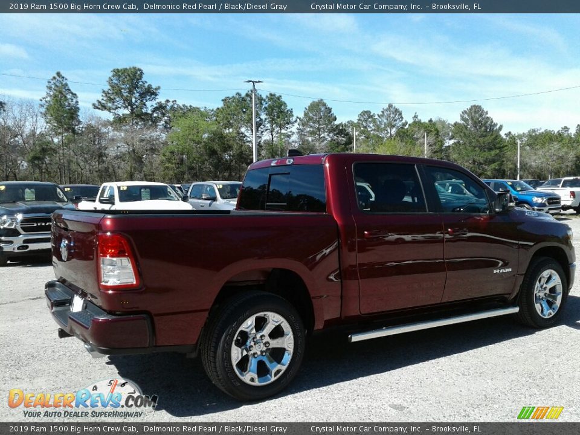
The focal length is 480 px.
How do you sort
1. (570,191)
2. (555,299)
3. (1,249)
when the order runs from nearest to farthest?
(555,299) < (1,249) < (570,191)

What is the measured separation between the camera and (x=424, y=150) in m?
72.7

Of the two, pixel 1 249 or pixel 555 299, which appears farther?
pixel 1 249

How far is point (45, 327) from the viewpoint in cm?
556

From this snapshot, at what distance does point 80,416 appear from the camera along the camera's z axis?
3.47 metres

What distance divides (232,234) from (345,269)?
3.49 feet

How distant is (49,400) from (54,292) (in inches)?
36.3

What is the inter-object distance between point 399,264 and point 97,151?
5105 centimetres

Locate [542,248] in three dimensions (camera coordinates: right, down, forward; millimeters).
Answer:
(2930, 361, 5598)

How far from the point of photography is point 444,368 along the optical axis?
434 centimetres

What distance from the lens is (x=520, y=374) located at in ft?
13.7

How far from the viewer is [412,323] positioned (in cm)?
444

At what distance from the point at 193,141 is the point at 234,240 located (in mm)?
52489

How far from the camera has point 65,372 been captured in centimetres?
421

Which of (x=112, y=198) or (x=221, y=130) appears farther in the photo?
(x=221, y=130)

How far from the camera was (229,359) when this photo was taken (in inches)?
138

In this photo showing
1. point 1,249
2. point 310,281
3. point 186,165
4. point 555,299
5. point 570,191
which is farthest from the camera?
point 186,165

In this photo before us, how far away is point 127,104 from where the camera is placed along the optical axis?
200ft

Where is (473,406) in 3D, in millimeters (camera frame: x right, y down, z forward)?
(1362, 1398, 3566)

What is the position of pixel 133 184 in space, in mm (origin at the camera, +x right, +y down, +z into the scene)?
(-4398, -924, 13516)

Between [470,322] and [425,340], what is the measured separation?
1058mm

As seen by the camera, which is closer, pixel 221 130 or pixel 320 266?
pixel 320 266

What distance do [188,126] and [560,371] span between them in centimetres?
5276
